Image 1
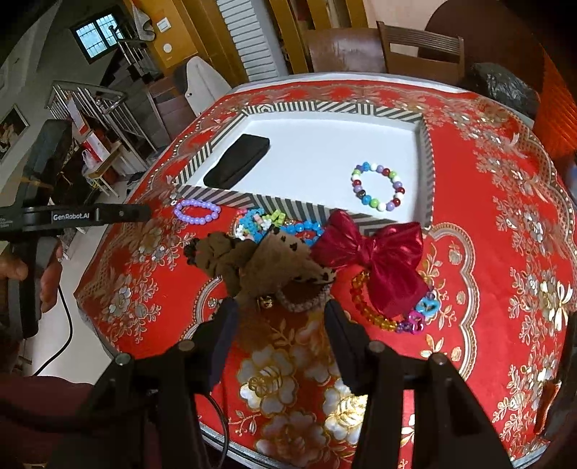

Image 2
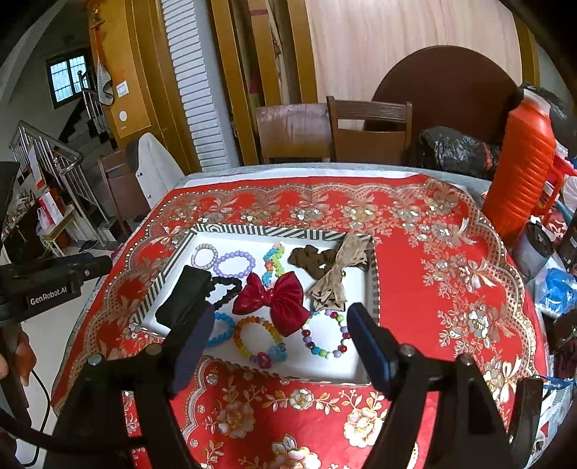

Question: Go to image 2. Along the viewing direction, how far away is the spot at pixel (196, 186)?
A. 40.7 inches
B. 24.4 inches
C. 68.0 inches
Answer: B. 24.4 inches

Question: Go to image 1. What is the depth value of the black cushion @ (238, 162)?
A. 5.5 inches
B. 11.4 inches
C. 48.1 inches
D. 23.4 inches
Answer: B. 11.4 inches

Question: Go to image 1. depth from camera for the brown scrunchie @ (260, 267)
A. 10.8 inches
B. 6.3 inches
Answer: B. 6.3 inches

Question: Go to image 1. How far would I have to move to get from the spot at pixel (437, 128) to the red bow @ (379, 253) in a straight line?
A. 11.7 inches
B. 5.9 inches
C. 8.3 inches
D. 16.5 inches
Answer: A. 11.7 inches

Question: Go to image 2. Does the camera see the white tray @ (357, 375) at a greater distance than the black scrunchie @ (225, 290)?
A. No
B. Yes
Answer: A. No

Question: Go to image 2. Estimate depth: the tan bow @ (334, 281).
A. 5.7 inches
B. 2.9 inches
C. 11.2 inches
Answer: C. 11.2 inches

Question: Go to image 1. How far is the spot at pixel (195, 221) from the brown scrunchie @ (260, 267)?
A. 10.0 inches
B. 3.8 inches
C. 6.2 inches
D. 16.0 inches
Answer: C. 6.2 inches

